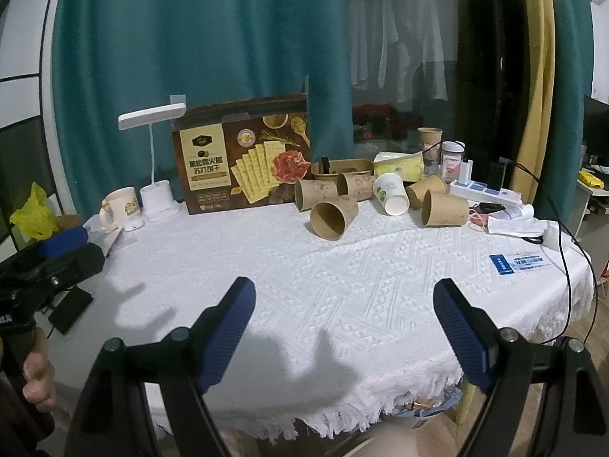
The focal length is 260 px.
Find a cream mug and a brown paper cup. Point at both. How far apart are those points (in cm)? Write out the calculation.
Cream mug: pixel (120, 203), depth ≈ 50.8 cm
Brown paper cup: pixel (332, 219), depth ≈ 52.4 cm
Gap in the image plane ≈ 56.2 cm
Depth gap = 52.4 - 50.8 = 1.6 cm
Straight-line distance = √(gap in the image plane² + depth gap²) = √(56.2² + 1.6²) = 56.2 cm
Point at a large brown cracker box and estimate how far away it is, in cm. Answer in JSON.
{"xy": [242, 155], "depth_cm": 57.5}
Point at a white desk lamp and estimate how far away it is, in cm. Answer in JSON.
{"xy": [161, 205], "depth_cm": 59.1}
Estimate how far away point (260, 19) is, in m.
0.55
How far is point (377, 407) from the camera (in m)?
0.26
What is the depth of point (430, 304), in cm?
33.1
